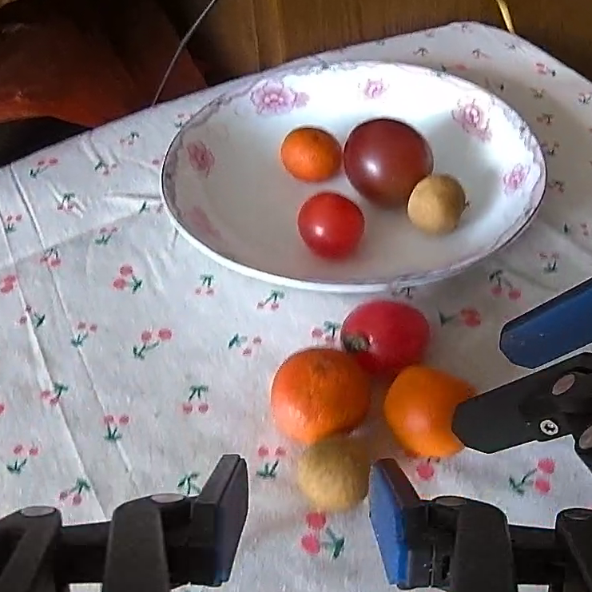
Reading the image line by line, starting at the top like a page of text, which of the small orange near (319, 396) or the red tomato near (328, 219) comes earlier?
The red tomato.
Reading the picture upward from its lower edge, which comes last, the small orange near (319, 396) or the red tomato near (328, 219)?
The red tomato.
